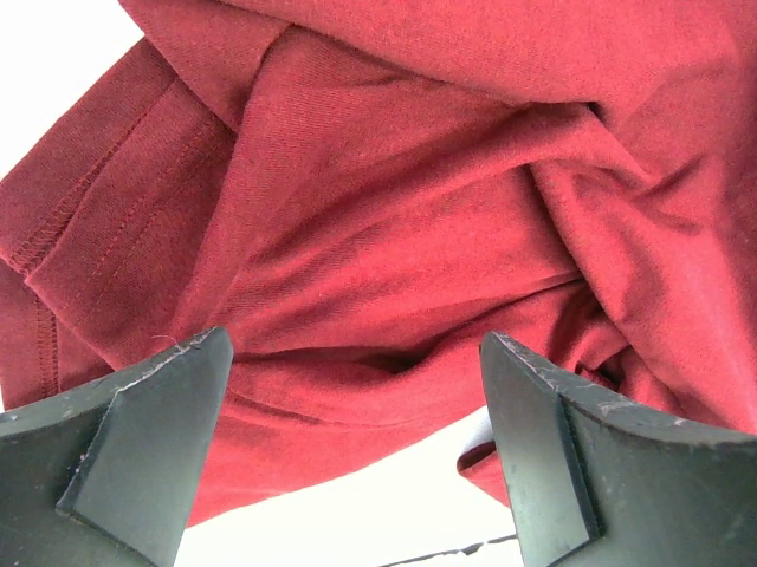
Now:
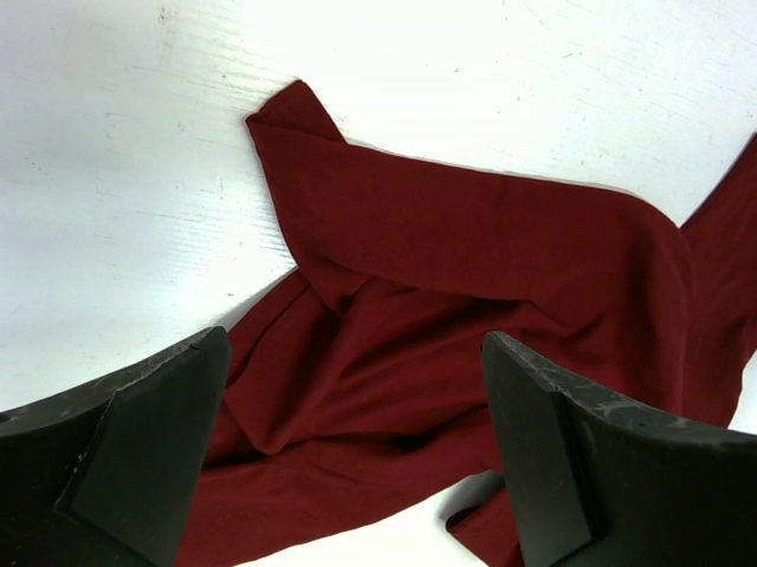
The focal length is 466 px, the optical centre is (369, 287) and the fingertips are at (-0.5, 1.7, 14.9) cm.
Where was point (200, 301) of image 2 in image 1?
out of view
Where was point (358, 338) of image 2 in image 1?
[286, 181]
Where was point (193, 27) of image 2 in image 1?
out of view
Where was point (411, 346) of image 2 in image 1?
[388, 198]
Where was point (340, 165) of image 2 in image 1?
out of view
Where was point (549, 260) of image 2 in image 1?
[639, 25]
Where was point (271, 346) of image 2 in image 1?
[118, 197]
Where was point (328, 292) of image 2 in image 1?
[207, 80]
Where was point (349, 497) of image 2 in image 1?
[310, 443]
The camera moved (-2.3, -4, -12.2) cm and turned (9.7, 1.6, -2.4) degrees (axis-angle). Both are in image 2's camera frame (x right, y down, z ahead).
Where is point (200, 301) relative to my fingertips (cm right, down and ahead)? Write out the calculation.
In image 1: out of view, so can't triangulate
Depth ≈ 24.6 cm
Right of the camera = (x − centre x) × depth / focal length = (200 − 369) × 24.6 / 466 = -8.9 cm
Down from the camera = (y − centre y) × depth / focal length = (301 − 287) × 24.6 / 466 = 0.7 cm
From the fingertips = (right, down, depth) − fingertips = (-8.9, 0.7, 24.6) − (-0.5, 1.7, 14.9) = (-8.4, -1.0, 9.7) cm
If I closed now, would that point be between the fingertips? no
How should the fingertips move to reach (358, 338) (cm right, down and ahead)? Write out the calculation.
In image 1: (286, 181)
Lens distortion: small
Corrected for the turn = (286, 181) rotated by (-9.7, -1.6, 2.4) degrees = (277, 258)
Shift in x = 277 − 358 = -81 px
Pixels from centre = 277 − 369 = -92 px
Depth = (focal length × move right − pixels from centre × move ahead) / shift = (466 × (-2.3) − (-92) × (-12.2)) / (-81) = (-1071.8 − 1122.4) / (-81) = -2194.2 / (-81) = 27.1 cm
Right of the camera = (x − centre x) × depth / focal length = (358 − 369) × 27.1 / 466 = -0.6 cm
Down from the camera = (y − centre y) × depth / focal length = (338 − 287) × 27.1 / 466 = 3.0 cm
From the fingertips = (right, down, depth) − fingertips = (-0.6, 3.0, 27.1) − (-0.5, 1.7, 14.9) = (-0.1, 1.3, 12.2) cm
If I closed now, would that point be between the fingertips? no
